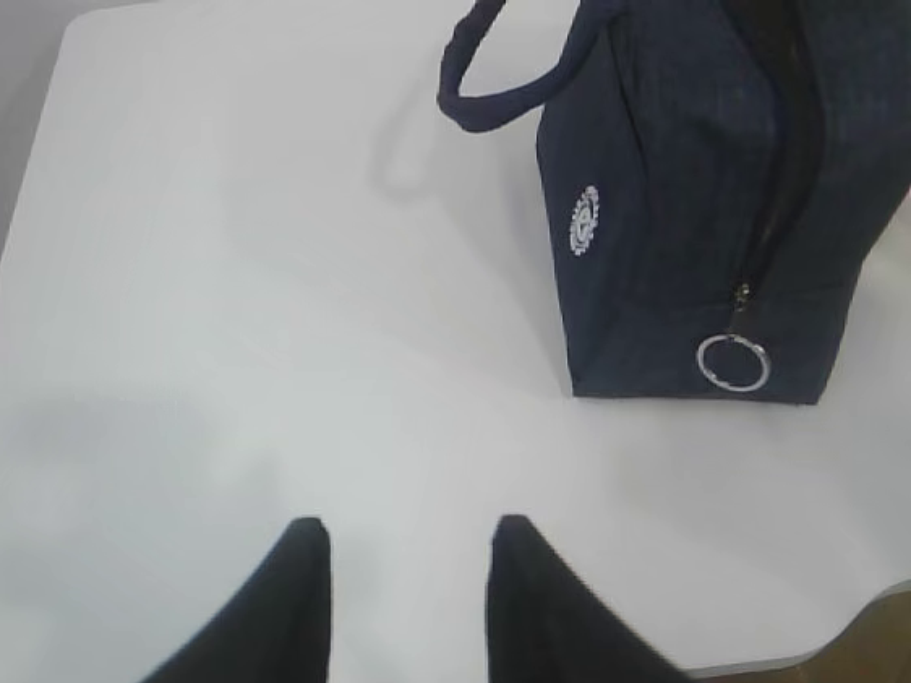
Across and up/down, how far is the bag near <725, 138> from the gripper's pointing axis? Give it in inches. 4.6 in right, 1.7 in up
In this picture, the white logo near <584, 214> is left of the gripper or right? Right
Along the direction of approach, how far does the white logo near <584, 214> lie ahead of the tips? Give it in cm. 28.9 cm
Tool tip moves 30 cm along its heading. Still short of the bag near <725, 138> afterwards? No
